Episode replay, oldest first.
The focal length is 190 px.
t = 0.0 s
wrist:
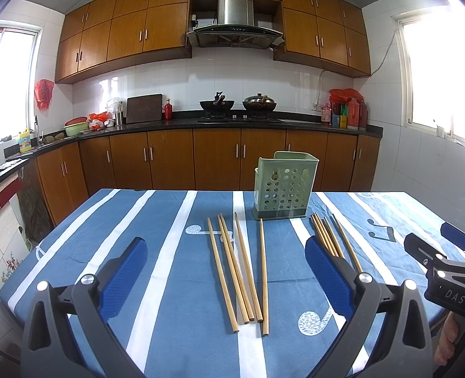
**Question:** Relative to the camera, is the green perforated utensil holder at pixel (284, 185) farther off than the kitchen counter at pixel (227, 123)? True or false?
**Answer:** False.

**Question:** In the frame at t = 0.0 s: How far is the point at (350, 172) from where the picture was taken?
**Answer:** 5 ft.

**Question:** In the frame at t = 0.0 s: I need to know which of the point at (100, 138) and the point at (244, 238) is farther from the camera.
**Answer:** The point at (100, 138).

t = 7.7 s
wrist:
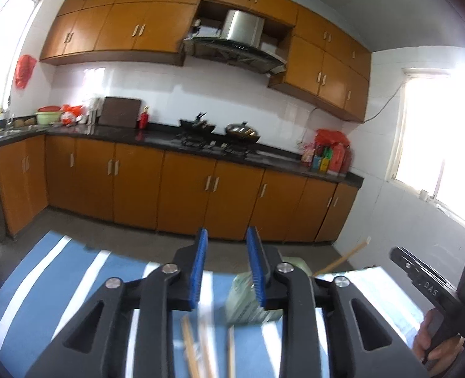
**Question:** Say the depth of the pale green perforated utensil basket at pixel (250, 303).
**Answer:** 1 ft.

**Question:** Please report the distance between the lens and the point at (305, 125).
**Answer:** 7 ft.

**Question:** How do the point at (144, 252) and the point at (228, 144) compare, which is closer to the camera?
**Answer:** The point at (144, 252).

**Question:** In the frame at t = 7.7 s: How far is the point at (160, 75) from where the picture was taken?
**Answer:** 5 ft.

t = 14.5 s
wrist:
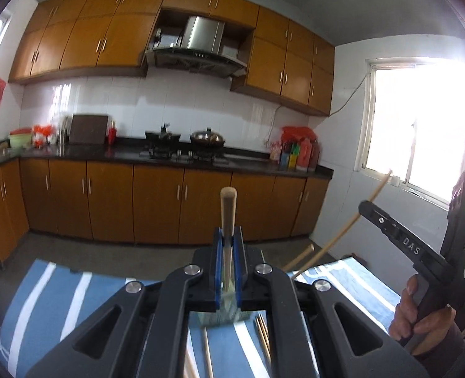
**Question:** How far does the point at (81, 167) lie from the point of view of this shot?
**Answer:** 3 ft.

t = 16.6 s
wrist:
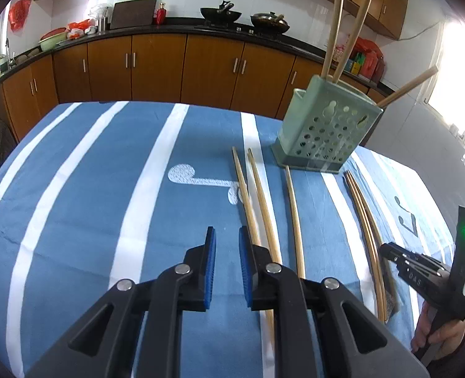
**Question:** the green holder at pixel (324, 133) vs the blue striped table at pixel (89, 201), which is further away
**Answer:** The green holder.

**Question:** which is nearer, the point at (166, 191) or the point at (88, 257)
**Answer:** The point at (88, 257).

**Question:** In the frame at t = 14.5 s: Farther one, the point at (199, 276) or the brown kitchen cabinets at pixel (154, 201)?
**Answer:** The brown kitchen cabinets at pixel (154, 201).

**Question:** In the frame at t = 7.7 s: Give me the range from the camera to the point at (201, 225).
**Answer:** 5 ft.

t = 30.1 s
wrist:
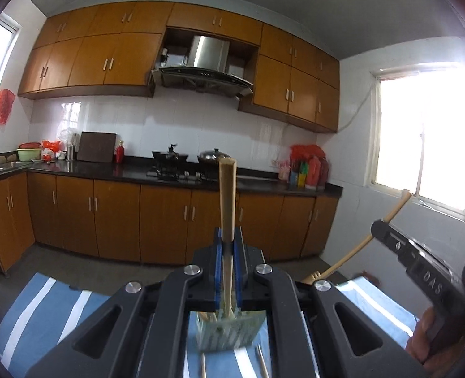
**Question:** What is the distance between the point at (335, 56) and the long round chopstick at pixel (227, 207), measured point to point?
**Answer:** 9 ft.

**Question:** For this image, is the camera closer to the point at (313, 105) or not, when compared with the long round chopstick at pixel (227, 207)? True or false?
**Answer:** False.

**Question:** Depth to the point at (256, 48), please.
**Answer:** 5 ft.

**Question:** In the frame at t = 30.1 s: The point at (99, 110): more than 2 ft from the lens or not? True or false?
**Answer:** True.

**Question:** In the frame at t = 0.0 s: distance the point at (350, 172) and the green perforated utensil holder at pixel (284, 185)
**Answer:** 6 ft.

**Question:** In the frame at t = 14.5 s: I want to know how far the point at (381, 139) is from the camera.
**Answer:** 5 ft.

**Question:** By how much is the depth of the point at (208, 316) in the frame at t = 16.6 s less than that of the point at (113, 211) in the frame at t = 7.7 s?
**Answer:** 4 ft.

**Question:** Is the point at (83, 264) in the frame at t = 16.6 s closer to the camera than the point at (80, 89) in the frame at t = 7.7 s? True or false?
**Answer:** True.

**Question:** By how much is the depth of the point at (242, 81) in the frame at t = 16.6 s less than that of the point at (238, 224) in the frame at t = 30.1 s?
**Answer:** 1 ft.

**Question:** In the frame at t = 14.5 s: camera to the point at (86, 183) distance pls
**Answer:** 4 ft.

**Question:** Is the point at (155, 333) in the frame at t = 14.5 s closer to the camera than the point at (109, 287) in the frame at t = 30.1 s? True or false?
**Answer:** True.

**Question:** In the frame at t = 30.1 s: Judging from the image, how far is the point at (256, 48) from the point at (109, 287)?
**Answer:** 8 ft.

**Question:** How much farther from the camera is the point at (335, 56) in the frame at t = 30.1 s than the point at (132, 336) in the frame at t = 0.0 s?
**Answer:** 5 ft.

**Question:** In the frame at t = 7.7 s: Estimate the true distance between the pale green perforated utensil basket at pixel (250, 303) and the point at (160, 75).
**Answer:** 6 ft.

